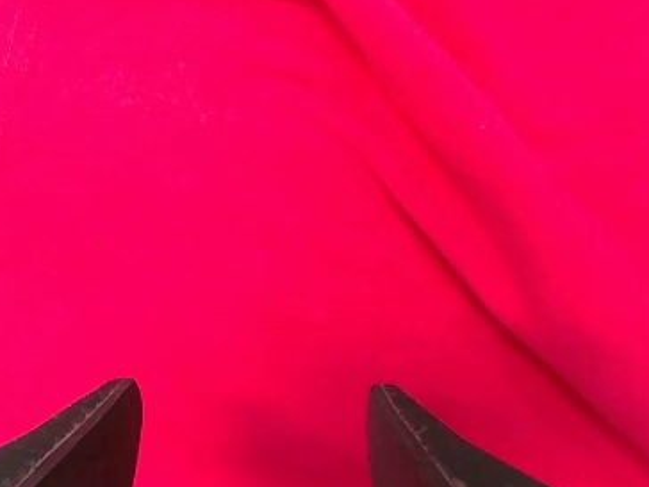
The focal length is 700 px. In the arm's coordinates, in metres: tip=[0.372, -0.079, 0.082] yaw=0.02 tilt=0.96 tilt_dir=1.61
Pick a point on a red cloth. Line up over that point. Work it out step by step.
Red cloth: at (496, 147)
Spot straight below the gripper: (263, 389)
Gap right in the image ≈ 0.063 m
Gap up in the image ≈ 0.067 m
Image right, in the arm's axes = (cos(yaw), sin(yaw)) = (cos(0.02), sin(0.02)) = (1.000, 0.020)
Image up, in the arm's axes = (-sin(yaw), cos(yaw)) = (-0.020, 1.000)
Move = gap right · image right + gap up · image up = 0.063 · (1.000, 0.020) + 0.067 · (-0.020, 1.000) = (0.062, 0.068) m
Target = tip + move = (0.372, -0.079) + (0.062, 0.068) = (0.434, -0.011) m
Length of the move = √(0.062² + 0.068²) = 0.092 m
Lined up before moving (within 0.02 m)? 0.092 ≥ 0.02, so no
